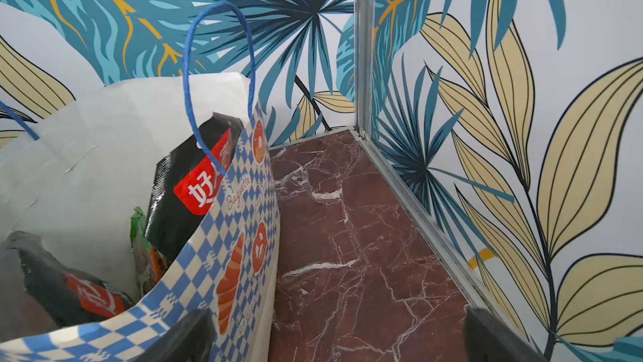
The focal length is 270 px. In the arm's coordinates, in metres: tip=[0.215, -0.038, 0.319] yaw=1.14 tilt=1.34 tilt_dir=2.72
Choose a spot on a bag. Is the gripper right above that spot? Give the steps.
Bag: at (62, 187)
Spot straight below the gripper: below the picture
Error right in the picture ≈ -0.305 m
Error up in the picture ≈ 0.167 m
Picture right, in the arm's axes = (cos(yaw), sin(yaw)) = (cos(1.14), sin(1.14)) = (0.418, 0.909)
Picture up, in the arm's axes = (-sin(yaw), cos(yaw)) = (-0.909, 0.418)
Move = error right × picture right + error up × picture up = -0.305 × (0.418, 0.909) + 0.167 × (-0.909, 0.418) = (-0.279, -0.207) m
Target = tip + move = (0.215, -0.038) + (-0.279, -0.207) = (-0.064, -0.245) m
Length of the move = √((-0.279)² + (-0.207)²) = 0.347 m
Lined up (within 0.02 m)? 0.347 ≥ 0.02, so no
